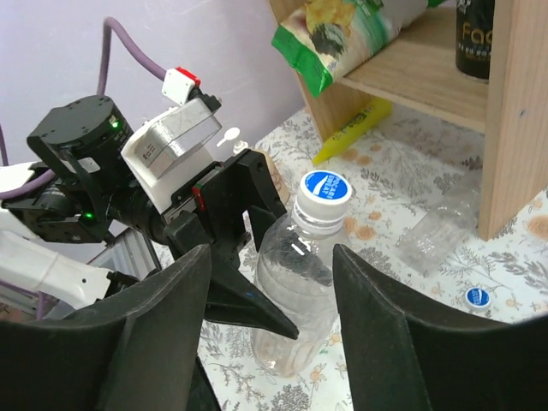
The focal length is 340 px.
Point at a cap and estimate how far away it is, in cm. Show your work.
Location: (476, 297)
Opposite edges: (477, 288), (477, 310)
Span in the image = 310 - 288 = 22 px
Physical span ~ 2.9 cm
Depth = focal length * physical span / span in the image = 340 * 2.9 / 22 = 44.8 cm
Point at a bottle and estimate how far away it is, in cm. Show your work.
Location: (426, 244)
Opposite edges: (432, 207), (463, 238)
Span in the image = sqrt((463 - 432)**2 + (238 - 207)**2) = 44 px
Physical span ~ 7.1 cm
Depth = focal length * physical span / span in the image = 340 * 7.1 / 44 = 54.9 cm
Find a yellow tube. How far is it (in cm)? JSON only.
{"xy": [378, 110], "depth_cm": 71.6}
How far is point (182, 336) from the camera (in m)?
0.104
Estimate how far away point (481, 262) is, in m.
0.472
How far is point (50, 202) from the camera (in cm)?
29.3
